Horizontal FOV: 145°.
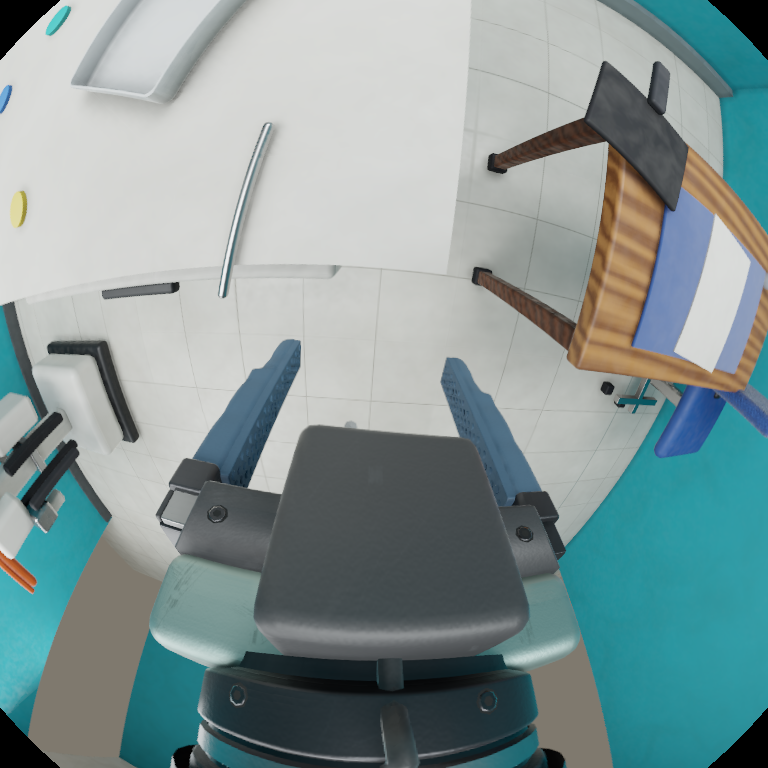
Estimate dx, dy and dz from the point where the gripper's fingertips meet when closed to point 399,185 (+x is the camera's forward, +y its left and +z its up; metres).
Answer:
(0.009, -0.017, 0.124)

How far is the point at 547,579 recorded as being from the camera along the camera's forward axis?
0.154 feet

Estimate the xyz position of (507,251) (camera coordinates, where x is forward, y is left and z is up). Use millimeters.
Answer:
(1053, -489, 525)

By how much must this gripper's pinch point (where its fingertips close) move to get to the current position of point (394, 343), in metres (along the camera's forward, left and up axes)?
(1.085, -0.050, 0.156)

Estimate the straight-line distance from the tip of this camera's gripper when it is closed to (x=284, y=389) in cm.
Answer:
5.4

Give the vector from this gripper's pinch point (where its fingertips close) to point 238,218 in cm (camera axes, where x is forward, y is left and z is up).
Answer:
(0.7, 9.7, 10.5)

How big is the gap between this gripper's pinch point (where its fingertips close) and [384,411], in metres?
1.266

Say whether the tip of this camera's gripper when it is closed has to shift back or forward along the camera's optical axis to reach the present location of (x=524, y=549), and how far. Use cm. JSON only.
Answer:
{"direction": "back", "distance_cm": 11.4}

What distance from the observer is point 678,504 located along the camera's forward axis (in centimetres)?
118.0

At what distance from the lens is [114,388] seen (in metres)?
1.260

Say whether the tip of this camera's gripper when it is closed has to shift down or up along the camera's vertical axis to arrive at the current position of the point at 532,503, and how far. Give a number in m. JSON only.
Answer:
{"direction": "down", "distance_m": 0.048}

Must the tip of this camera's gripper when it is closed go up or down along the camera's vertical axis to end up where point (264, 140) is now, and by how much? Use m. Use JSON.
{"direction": "up", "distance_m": 0.153}

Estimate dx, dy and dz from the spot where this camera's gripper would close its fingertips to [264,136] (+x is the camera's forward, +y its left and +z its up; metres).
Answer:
(-0.022, 0.075, 0.156)

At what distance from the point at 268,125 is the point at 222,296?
0.133 m

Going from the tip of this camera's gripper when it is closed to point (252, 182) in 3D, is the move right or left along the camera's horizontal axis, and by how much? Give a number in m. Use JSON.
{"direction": "left", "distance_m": 0.085}

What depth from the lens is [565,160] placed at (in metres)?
0.834

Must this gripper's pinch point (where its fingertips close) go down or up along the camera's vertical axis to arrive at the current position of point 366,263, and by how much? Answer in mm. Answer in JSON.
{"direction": "up", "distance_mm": 74}

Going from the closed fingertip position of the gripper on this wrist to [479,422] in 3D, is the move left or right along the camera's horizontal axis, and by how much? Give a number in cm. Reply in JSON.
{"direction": "right", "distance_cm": 4.4}
